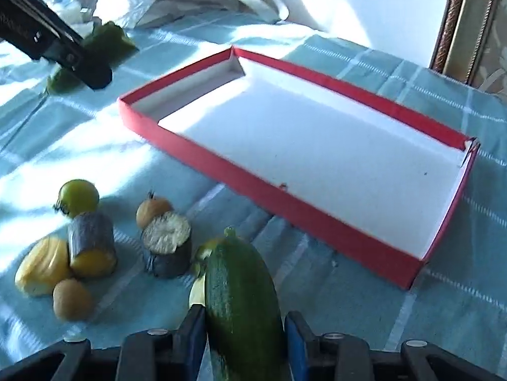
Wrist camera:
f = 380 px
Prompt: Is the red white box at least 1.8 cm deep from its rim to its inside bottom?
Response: yes

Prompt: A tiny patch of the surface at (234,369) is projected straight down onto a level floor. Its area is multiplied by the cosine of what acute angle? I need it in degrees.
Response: approx. 38°

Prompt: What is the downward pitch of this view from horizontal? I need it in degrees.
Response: approx. 44°

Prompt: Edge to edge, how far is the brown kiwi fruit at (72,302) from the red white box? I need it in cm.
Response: approx. 13.6 cm

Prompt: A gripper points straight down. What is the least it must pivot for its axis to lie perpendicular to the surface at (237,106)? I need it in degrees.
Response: approx. 1°

